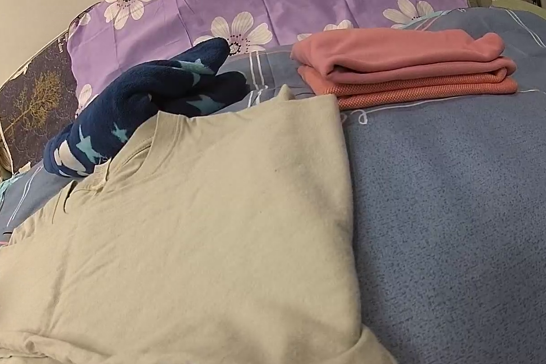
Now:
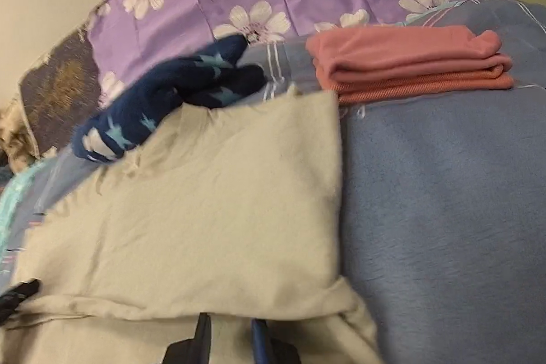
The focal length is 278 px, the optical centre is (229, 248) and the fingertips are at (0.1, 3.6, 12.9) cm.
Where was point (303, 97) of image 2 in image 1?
[297, 101]
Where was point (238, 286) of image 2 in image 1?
[230, 333]
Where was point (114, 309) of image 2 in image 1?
[74, 354]
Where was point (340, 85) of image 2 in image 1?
[338, 86]
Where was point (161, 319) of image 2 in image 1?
out of view
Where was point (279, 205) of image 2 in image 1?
[278, 230]
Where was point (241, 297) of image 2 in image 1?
[235, 349]
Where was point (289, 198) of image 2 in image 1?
[289, 220]
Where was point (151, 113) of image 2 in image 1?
[123, 122]
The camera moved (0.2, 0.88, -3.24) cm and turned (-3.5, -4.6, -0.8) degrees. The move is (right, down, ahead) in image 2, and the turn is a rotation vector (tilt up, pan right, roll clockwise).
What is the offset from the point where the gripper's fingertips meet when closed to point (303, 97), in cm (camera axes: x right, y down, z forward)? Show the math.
Same point in image 1: (297, 101)
Lens distortion: too large to triangulate
Depth: about 18.9 cm
Right of the camera: about 5.8 cm
Down from the camera: about -11.8 cm
From the fingertips = (right, down, depth) - fingertips = (5.8, -11.8, 18.9) - (0.1, 3.6, 12.9) = (5.7, -15.4, 6.0) cm
Between the fingers? no
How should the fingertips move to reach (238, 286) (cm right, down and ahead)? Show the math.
Same point in image 1: (230, 333)
Lens distortion: too large to triangulate
Depth: about 13.2 cm
Right of the camera = (x - centre x) * depth / focal length = (238 - 229) * 13.2 / 278 = 0.4 cm
Down from the camera = (y - centre y) * depth / focal length = (286 - 248) * 13.2 / 278 = 1.8 cm
From the fingertips = (right, down, depth) - fingertips = (0.4, 1.8, 13.2) - (0.1, 3.6, 12.9) = (0.3, -1.8, 0.3) cm
Between the fingers? maybe
